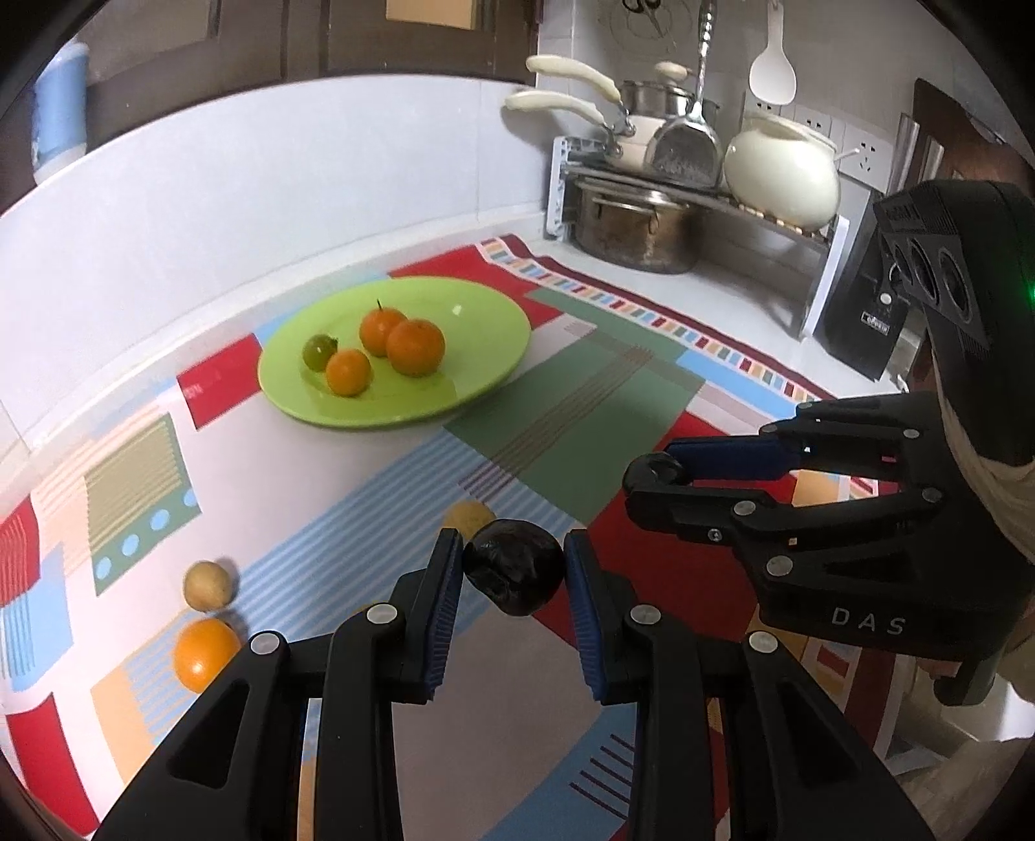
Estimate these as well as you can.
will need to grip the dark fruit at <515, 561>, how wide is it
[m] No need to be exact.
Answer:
Approximately 0.03 metres.
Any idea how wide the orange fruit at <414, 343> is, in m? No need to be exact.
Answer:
Best guess: 0.04 metres.
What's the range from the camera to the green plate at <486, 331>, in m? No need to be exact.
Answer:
It's roughly 0.31 metres from the lens.
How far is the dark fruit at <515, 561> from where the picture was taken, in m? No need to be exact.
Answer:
Maybe 0.11 metres.
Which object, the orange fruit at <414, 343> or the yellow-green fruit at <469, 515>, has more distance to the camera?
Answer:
The more distant is the orange fruit.
